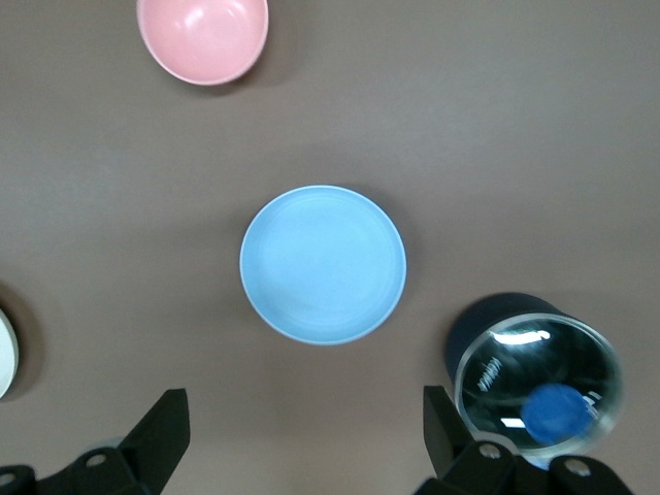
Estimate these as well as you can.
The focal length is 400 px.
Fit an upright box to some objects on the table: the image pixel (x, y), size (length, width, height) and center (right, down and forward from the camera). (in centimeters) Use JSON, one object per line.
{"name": "blue plate", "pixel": [324, 265], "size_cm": [19.6, 19.1, 2.2], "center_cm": [-0.8, 2.5, 48.9]}

